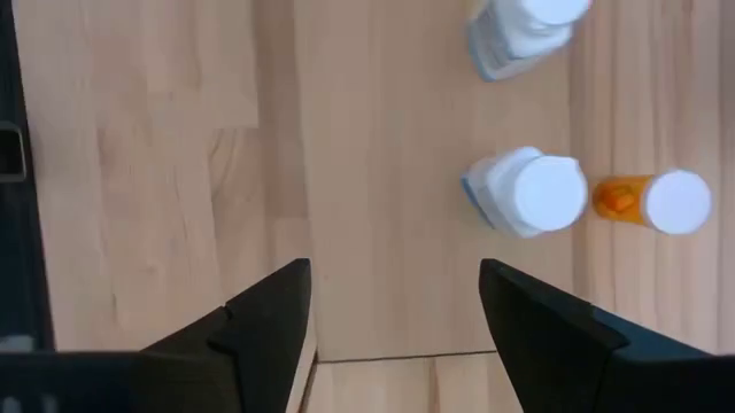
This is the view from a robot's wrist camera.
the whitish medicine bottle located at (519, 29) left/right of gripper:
right
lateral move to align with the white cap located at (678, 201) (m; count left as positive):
-0.21
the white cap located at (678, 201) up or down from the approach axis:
down
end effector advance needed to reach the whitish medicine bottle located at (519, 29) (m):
0.13
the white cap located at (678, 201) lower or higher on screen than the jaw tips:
higher
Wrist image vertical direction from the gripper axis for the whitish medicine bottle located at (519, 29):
up
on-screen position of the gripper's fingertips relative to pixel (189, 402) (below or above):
above
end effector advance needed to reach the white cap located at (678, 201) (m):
0.15
